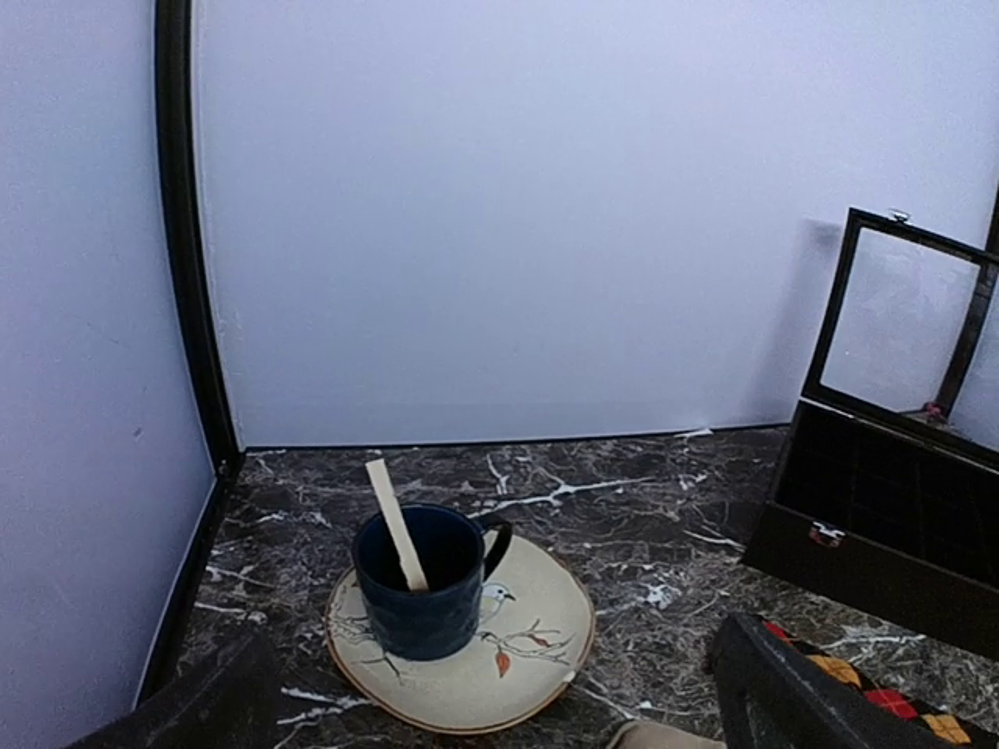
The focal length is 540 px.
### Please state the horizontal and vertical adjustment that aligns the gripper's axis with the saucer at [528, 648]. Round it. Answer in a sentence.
In the gripper's frame, pointing the fingers straight at the saucer at [528, 648] calls for a shift of 3 cm to the right and 24 cm down.

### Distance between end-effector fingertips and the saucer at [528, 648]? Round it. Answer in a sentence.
The distance separating the saucer from the fingertips is 31 cm.

